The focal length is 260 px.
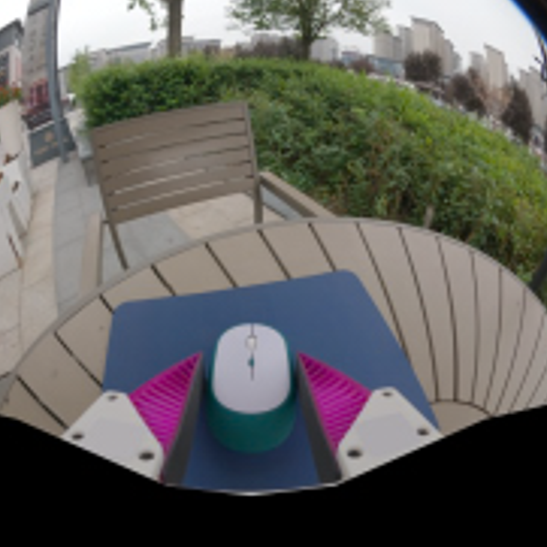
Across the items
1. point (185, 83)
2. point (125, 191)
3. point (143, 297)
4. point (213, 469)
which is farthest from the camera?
point (185, 83)

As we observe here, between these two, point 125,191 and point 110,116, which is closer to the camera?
point 125,191

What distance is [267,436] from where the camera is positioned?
0.471ft

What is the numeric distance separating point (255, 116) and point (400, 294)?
2129 mm

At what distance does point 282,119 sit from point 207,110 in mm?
1423

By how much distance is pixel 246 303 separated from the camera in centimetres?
25.3

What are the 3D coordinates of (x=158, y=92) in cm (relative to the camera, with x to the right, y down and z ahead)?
(-122.6, -198.3, 219.0)

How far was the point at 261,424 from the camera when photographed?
13.9 cm

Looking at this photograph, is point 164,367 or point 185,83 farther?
point 185,83

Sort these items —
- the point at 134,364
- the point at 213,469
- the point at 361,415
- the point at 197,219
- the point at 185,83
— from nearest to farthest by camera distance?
the point at 361,415, the point at 213,469, the point at 134,364, the point at 197,219, the point at 185,83

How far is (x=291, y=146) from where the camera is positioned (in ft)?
6.259

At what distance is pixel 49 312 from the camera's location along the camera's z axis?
0.980 m

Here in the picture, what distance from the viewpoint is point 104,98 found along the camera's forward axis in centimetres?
185.2

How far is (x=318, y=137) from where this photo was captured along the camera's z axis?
183.5cm

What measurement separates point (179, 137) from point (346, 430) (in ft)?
2.469

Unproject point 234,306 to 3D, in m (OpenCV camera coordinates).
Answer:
(-0.037, 0.032, 0.249)

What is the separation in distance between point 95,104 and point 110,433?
3102mm

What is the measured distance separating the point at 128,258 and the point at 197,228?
48.1 cm

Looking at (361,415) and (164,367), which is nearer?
(361,415)

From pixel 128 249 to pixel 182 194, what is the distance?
950mm

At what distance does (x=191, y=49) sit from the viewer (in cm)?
315.9

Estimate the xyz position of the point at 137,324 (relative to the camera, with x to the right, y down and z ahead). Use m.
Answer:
(-0.126, 0.050, 0.221)

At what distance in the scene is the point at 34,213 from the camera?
67.31 inches
